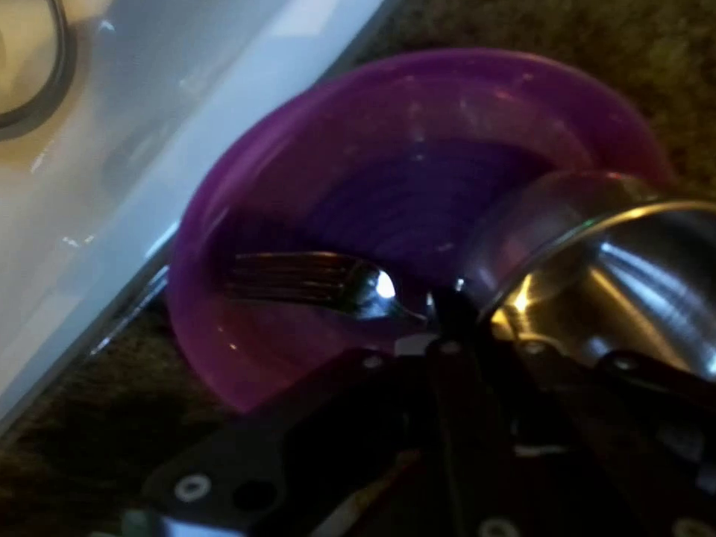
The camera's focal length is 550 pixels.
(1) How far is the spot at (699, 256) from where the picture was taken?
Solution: 6.8 inches
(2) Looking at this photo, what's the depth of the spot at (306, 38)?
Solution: 7.7 inches
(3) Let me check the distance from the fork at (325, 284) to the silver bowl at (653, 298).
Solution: 4.6 inches
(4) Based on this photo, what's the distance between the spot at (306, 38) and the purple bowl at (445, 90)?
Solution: 2.2 inches
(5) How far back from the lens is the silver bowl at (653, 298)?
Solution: 7.4 inches
